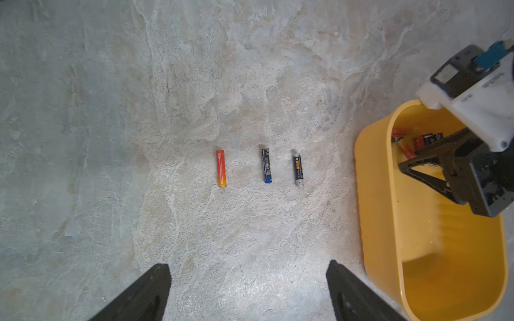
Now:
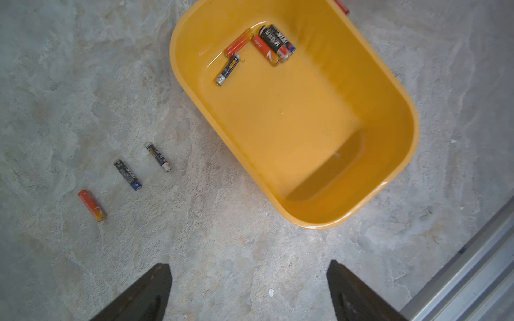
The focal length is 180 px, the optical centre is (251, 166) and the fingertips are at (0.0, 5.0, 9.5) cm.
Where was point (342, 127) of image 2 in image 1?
[426, 244]
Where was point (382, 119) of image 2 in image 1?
[466, 262]
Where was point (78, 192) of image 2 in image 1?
[212, 147]
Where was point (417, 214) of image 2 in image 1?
out of view
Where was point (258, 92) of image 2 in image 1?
[391, 177]
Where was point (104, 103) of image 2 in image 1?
[279, 93]
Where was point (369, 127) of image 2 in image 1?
[447, 258]
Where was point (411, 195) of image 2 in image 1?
out of view
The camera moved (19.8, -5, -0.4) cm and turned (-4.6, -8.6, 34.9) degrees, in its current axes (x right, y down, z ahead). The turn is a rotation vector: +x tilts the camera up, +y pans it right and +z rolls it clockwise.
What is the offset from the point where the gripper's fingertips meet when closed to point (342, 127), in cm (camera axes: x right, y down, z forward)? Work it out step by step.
Match in image 1: (426, 244)
Lens distortion: small
Without the rotation = (426, 244) rotated by (4.6, 8.6, -34.9) degrees = (498, 99)
Parallax in x = 498 - 342 = 156 px
Pixels from centre = 498 - 251 = 247 px
Depth = (focal length * move right - pixels from centre * move ahead) / parallax = (180 * 19.8 - 247 * (-0.4)) / 156 = (3564 - (-98.8)) / 156 = 3662.8 / 156 = 23.5 cm
Right of the camera: about 12.0 cm
Down from the camera: about -4.7 cm
Offset = (right, down, depth) - fingertips = (12.0, -4.7, 23.5) - (0.0, 5.0, 9.5) = (12.0, -9.7, 14.0) cm
Is that point where the fingertips would close? no
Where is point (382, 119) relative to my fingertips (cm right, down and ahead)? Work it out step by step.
Match in image 1: (466, 262)
Lens distortion: small
Without the rotation = (466, 262) rotated by (4.6, 8.6, -34.9) degrees = (561, 86)
Parallax in x = 561 - 382 = 179 px
Pixels from centre = 561 - 251 = 310 px
Depth = (focal length * move right - pixels from centre * move ahead) / parallax = (180 * 19.8 - 310 * (-0.4)) / 179 = (3564 - (-124)) / 179 = 3688 / 179 = 20.6 cm
Right of the camera: about 15.2 cm
Down from the camera: about -5.1 cm
Offset = (right, down, depth) - fingertips = (15.2, -5.1, 20.6) - (0.0, 5.0, 9.5) = (15.2, -10.1, 11.1) cm
Is that point where the fingertips would close? no
